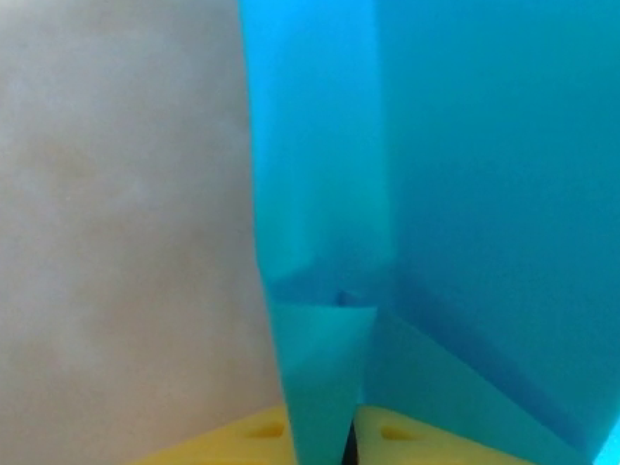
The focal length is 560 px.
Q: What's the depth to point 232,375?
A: 9.4 cm.
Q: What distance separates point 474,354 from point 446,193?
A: 3.1 cm.
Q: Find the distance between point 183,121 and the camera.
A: 8.3 cm.
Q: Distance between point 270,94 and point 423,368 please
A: 5.3 cm.
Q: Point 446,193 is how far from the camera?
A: 9.8 cm.
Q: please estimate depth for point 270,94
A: 8.1 cm.
